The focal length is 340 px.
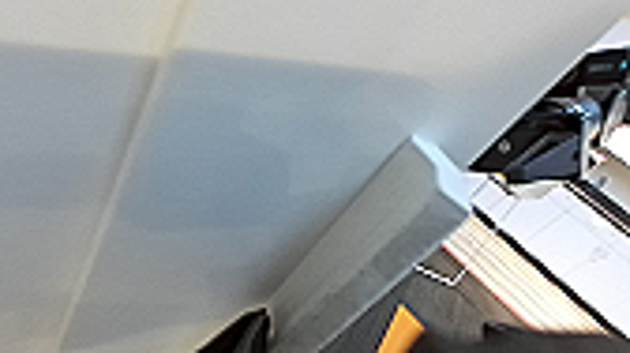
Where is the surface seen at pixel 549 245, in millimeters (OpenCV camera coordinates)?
(2460, 622, 3446)

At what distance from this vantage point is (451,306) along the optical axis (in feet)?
7.048

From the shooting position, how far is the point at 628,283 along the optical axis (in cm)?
314.6

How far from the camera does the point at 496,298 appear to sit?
255.5 centimetres

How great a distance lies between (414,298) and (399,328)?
321 mm

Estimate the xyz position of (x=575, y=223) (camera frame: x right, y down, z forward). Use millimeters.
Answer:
(2634, 376, 3321)

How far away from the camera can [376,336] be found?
1.618 meters

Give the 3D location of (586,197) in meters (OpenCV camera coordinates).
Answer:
(2.731, 0.114, 3.303)

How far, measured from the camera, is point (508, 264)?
319.0 cm

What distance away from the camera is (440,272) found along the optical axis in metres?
2.396

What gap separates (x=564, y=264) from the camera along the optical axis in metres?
3.384

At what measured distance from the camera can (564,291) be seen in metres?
3.407

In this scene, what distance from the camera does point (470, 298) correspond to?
2.344 meters
